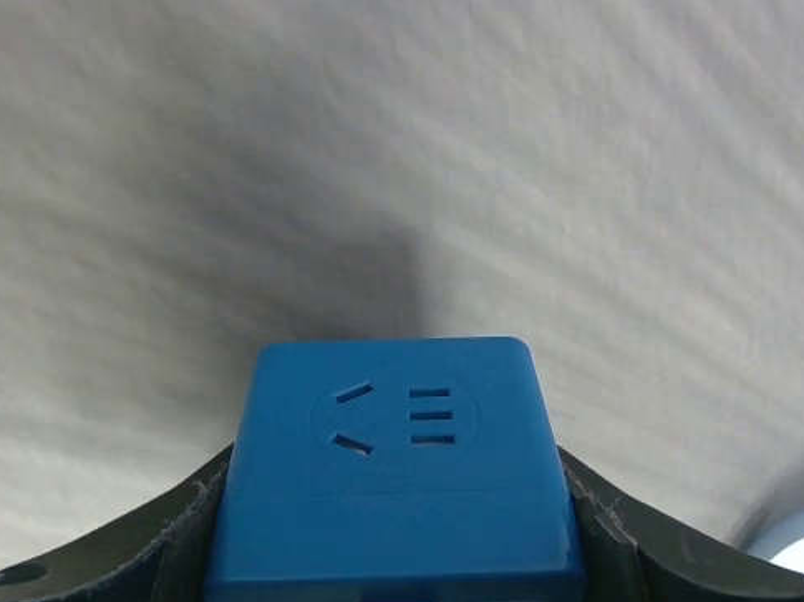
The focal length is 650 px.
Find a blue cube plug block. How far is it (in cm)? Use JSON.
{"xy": [392, 536], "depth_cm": 10.0}
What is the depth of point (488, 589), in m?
0.097
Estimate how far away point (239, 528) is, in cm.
10.1
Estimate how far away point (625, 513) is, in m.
0.100
